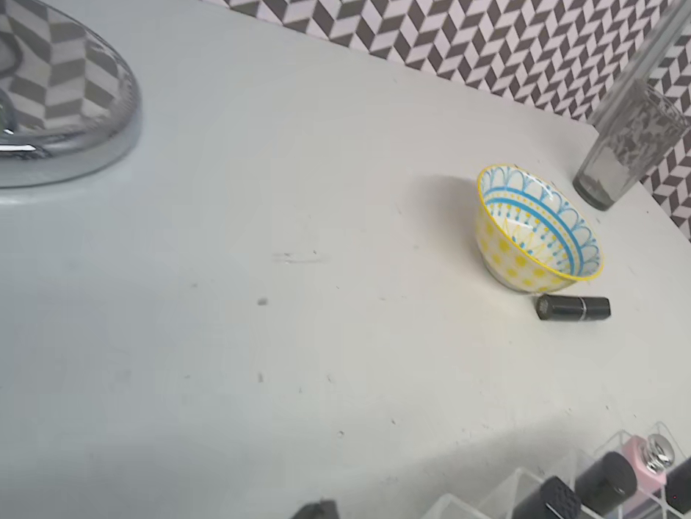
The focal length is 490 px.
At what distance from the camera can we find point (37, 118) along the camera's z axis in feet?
1.019

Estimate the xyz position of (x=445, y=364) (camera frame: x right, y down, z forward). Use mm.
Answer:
(66, 64, 315)

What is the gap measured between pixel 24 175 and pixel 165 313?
92 mm

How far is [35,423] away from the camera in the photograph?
0.234 metres

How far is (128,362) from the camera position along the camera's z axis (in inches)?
10.22

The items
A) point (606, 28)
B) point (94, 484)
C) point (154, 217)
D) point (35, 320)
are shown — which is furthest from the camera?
point (606, 28)

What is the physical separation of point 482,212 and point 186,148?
0.658 ft

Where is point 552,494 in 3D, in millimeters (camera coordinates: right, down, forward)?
(87, 94, 197)

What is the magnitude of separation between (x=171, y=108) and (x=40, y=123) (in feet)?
0.291

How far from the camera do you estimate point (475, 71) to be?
0.640 meters

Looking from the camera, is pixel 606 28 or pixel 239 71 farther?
pixel 606 28

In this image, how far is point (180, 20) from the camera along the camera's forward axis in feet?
1.523

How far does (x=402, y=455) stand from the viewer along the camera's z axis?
26.6 cm

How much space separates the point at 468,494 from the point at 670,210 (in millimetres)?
654

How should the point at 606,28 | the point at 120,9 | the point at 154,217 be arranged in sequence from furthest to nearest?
the point at 606,28
the point at 120,9
the point at 154,217

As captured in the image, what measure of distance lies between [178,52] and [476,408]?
33.7 cm

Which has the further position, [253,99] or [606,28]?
[606,28]

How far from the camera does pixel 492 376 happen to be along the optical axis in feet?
1.048

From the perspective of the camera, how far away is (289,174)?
1.249 feet

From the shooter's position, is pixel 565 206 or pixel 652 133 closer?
pixel 565 206

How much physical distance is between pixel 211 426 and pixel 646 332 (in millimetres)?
383

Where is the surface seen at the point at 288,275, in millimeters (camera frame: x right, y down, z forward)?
(-28, 9, 320)

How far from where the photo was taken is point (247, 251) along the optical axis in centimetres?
32.2
